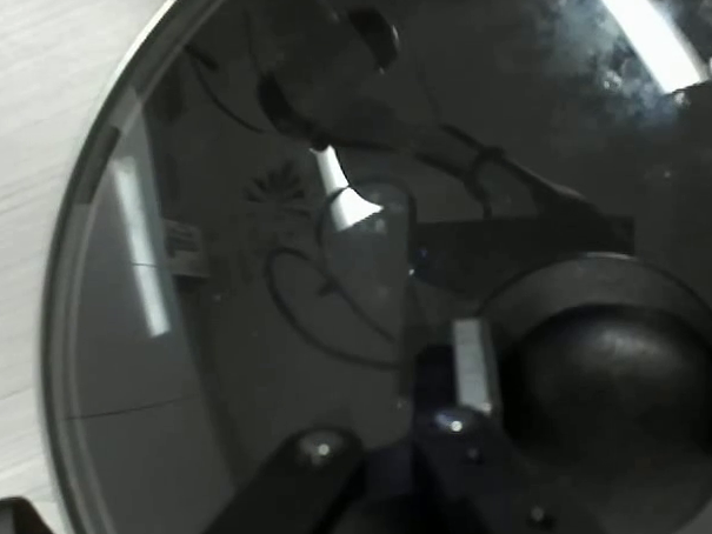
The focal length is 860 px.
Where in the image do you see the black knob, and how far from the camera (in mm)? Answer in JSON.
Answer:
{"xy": [618, 384], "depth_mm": 153}

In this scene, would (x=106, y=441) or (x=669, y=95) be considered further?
(x=106, y=441)

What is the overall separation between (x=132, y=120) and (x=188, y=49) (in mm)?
21

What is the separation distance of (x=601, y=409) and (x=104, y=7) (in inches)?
9.18

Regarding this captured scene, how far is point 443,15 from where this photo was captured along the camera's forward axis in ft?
0.651

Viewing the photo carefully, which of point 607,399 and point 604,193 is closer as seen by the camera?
point 607,399

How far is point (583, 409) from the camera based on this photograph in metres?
0.154

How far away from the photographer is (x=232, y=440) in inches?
8.34

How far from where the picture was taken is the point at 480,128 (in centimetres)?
19.8

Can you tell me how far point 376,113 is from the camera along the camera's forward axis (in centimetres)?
20.1

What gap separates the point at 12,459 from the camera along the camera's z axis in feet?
1.073

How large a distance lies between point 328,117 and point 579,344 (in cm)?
8.3

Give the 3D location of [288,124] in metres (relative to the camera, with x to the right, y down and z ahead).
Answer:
(-0.015, -0.033, 0.205)

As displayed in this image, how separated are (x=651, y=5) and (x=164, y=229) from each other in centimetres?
12.4

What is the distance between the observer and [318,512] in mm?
105

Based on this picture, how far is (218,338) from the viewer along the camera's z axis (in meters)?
0.210

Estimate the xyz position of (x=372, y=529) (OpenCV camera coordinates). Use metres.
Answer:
(0.002, 0.035, 0.115)

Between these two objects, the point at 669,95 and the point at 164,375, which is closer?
the point at 669,95

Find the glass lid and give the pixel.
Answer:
[563, 149]
